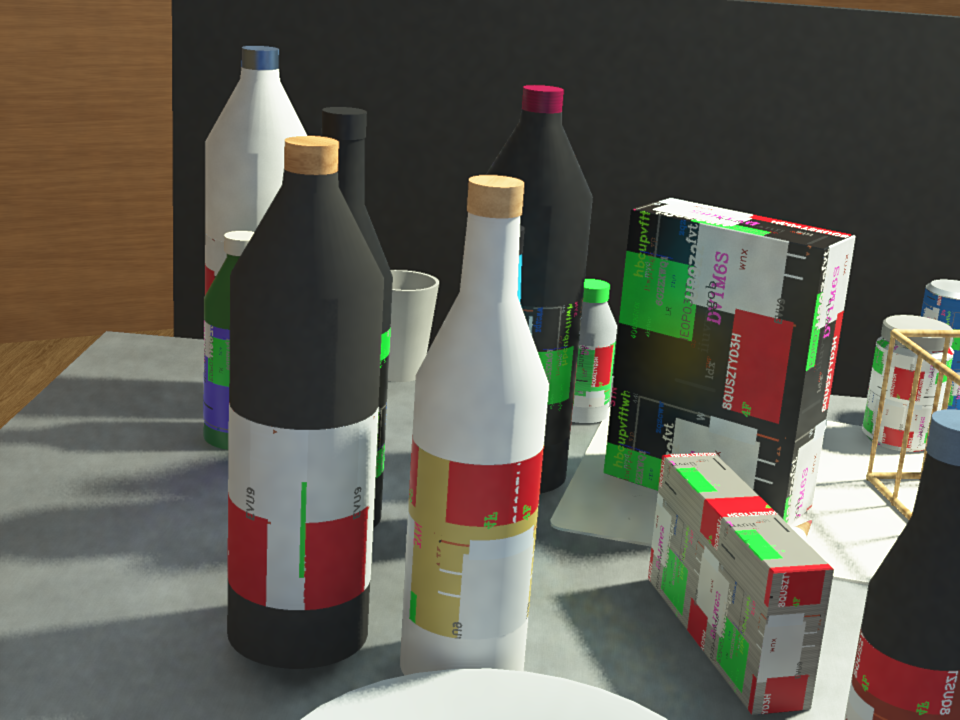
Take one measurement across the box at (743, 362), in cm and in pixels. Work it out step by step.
Actual size ≈ 16.6 cm
Edge pixels: (617, 343), (832, 377)
Apparent size = √((832 − 617)² + (377 − 343)²) = 218 px
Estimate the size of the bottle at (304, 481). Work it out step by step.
Actual size ≈ 31.6 cm
Edge pixels: (302, 668), (308, 136)
Apparent size = √((308 − 302)² + (668 − 136)²) = 532 px
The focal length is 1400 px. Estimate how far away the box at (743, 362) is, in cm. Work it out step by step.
Distance from the camera = focal length × actual size / apparent size = 1400 × 16.6 / 218 = 106.6 cm
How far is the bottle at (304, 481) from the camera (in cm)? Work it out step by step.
Distance from the camera = focal length × actual size / apparent size = 1400 × 31.6 / 532 = 83.2 cm
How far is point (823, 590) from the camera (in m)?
0.806
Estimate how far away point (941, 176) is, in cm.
156.7
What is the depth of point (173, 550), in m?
0.971
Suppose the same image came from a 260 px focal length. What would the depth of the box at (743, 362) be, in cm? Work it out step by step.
Distance from the camera = focal length × actual size / apparent size = 260 × 16.6 / 218 = 19.8 cm
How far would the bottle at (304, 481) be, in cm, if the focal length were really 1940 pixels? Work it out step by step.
Distance from the camera = focal length × actual size / apparent size = 1940 × 31.6 / 532 = 115.2 cm
